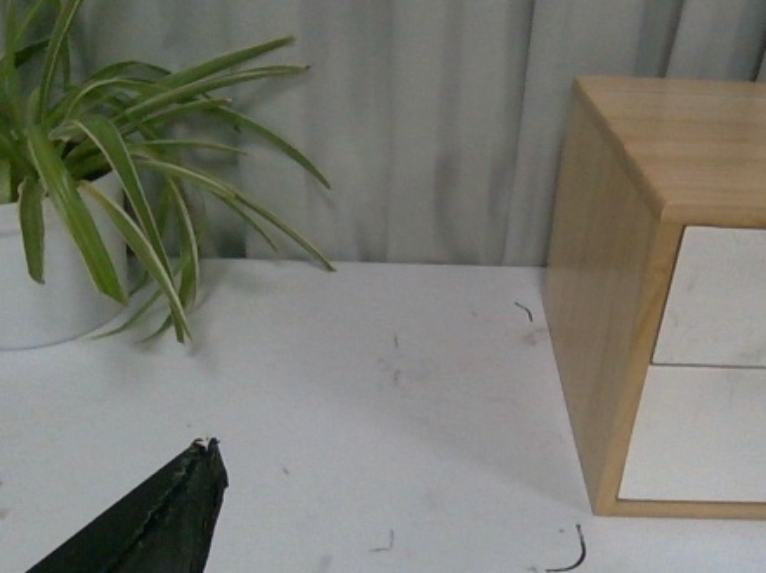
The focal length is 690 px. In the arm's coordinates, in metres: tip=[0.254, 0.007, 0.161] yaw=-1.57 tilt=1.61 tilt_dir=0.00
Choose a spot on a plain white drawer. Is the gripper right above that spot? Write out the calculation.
Plain white drawer: pixel (737, 276)
Where the gripper would land: below the image
Offset right in the image ≈ 0.147 m
Offset up in the image ≈ 0.223 m
Image right, in the arm's axes = (cos(yaw), sin(yaw)) = (cos(-1.57), sin(-1.57)) = (0.001, -1.000)
Image up, in the arm's axes = (-sin(yaw), cos(yaw)) = (1.000, 0.001)
Move = offset right × image right + offset up × image up = 0.147 × (0.001, -1.000) + 0.223 × (1.000, 0.001) = (0.223, -0.147) m
Goal = tip + move = (0.254, 0.007) + (0.223, -0.147) = (0.477, -0.140) m
Distance to move = √(0.223² + (-0.147)²) = 0.267 m
Lined up (within 0.02 m)? 0.267 ≥ 0.02, so no
